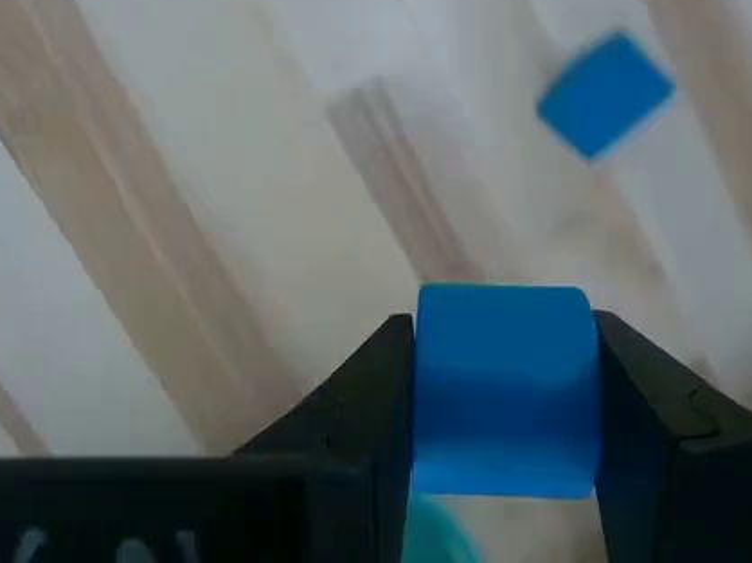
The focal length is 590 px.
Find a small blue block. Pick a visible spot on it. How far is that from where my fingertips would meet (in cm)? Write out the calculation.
Where the fingertips would meet: pixel (482, 344), depth ≈ 10.9 cm
Small blue block: pixel (610, 87), depth ≈ 22.6 cm
Forward = object depth - fingertip depth = 22.6 - 10.9 = 11.7 cm
Right of the fingertips ≈ 6.1 cm
Down from the fingertips ≈ -7.9 cm
Straight-line distance = sqrt(forward^2 + right^2 + down^2) = sqrt(11.7^2 + 6.1^2 + (-7.9)^2) = 15.4 cm
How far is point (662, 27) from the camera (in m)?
0.24
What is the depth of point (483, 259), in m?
0.22
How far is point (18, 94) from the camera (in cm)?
17.5
